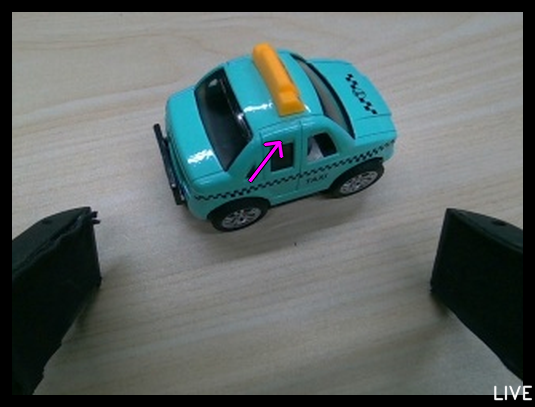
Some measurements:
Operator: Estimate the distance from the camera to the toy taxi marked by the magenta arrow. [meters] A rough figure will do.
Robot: 0.08
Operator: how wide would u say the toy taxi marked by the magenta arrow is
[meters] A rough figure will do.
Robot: 0.04
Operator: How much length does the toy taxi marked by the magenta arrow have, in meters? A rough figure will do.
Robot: 0.07
